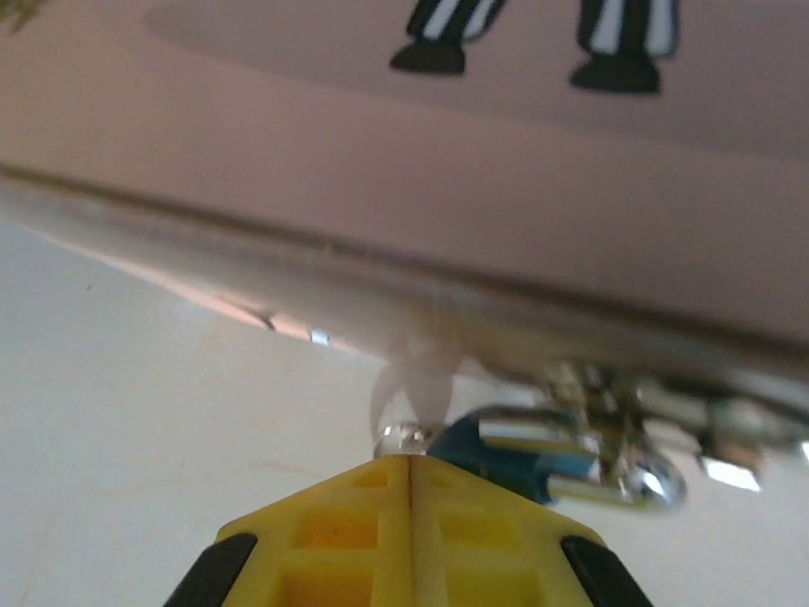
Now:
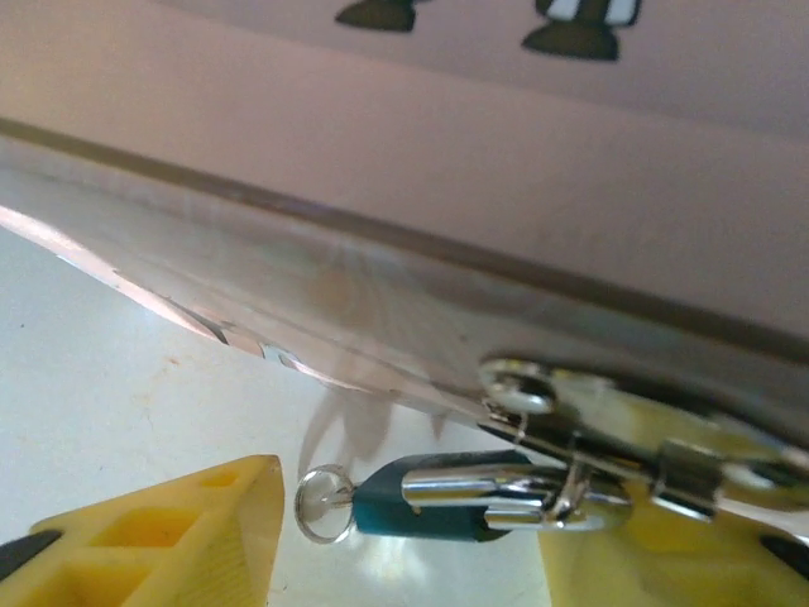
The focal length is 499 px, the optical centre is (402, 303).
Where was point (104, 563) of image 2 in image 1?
moved
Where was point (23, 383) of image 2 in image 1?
[101, 336]
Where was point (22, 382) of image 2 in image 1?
[99, 335]
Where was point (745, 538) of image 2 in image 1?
on the gripper
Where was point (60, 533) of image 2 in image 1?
on the gripper
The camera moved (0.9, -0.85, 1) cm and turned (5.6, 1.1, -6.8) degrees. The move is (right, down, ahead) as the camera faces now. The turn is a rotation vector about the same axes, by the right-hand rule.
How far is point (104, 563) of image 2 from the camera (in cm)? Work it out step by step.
Match in image 1: it moved, so can't triangulate
Depth ≈ 5.9 cm
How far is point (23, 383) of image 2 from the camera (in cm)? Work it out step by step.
Match in image 1: (101, 336)
Lens distortion: small
Without the rotation = (101, 336) rotated by (-5.6, -1.1, 6.8) degrees = (81, 349)
Disparity in x = 81 - 23 = 58 px
Pixels from centre = 81 - 402 = -321 px
Depth = (focal length * move right - pixels from centre * move ahead) / disparity = (499 * 0.9 - (-321) * 1) / 58 = (449.1 - (-321)) / 58 = 770.1 / 58 = 13.3 cm
